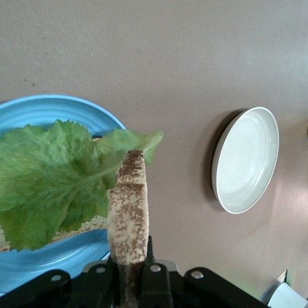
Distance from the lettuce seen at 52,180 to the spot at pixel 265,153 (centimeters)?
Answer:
The distance is about 43 cm.
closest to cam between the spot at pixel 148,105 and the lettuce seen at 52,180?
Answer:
I'd say the lettuce seen at 52,180.
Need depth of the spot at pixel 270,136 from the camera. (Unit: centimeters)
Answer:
The spot at pixel 270,136 sits about 50 cm away.
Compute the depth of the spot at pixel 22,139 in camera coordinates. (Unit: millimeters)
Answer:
It's roughly 211 mm from the lens.
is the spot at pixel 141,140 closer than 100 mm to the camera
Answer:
No.
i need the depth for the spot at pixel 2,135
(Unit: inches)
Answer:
Roughly 8 in.
